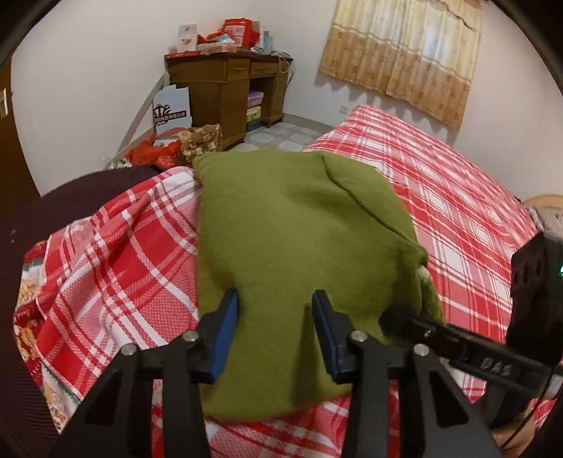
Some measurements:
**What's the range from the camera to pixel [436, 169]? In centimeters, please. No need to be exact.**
49

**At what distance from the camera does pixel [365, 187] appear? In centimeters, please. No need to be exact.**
17

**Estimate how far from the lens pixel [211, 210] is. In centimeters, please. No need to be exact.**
15

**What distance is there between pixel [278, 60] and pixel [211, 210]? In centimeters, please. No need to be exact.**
205

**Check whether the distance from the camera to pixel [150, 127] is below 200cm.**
yes

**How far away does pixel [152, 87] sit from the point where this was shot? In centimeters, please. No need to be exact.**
108

